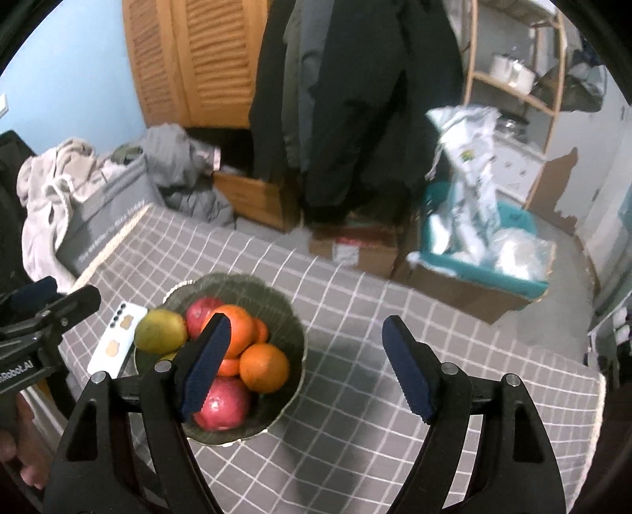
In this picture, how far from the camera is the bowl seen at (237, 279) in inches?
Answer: 15.1 inches
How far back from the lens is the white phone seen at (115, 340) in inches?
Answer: 11.9 inches
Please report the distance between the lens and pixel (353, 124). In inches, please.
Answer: 16.9 inches
